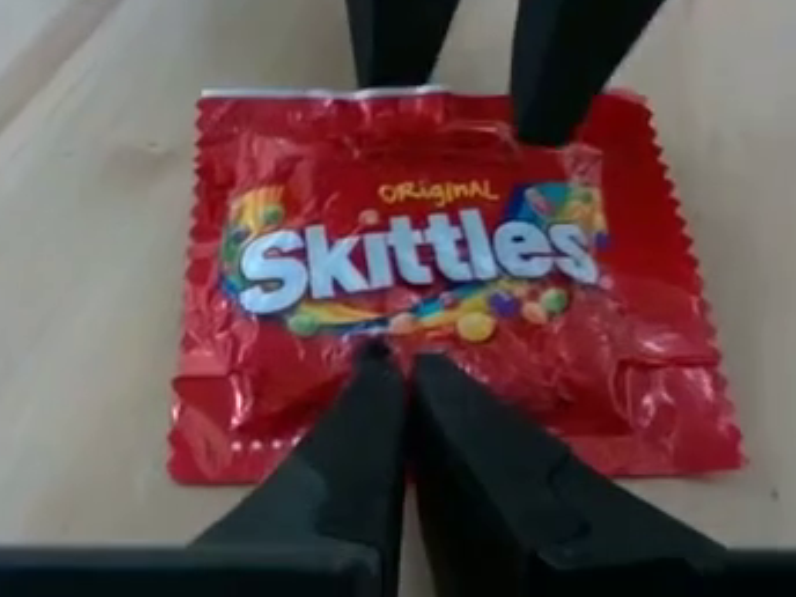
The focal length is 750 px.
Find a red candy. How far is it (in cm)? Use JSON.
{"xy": [396, 227], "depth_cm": 12.0}
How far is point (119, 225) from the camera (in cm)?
13.0
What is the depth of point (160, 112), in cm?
14.7
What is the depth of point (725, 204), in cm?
13.5
